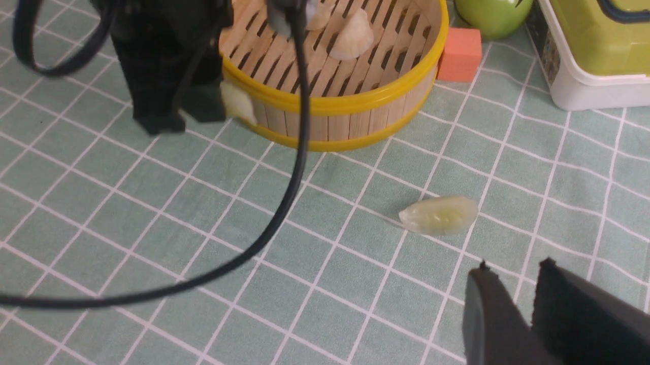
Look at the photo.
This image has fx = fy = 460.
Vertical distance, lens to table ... 14.0 inches
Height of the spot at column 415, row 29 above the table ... 1.1 inches
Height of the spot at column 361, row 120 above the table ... 1.7 inches
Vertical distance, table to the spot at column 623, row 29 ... 3.2 inches
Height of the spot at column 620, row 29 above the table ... 3.2 inches
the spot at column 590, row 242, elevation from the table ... 0.0 inches
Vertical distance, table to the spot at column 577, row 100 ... 0.8 inches
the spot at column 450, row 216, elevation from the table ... 0.9 inches
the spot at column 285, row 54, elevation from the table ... 1.1 inches
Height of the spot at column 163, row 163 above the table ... 0.0 inches
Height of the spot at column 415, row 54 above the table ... 1.3 inches
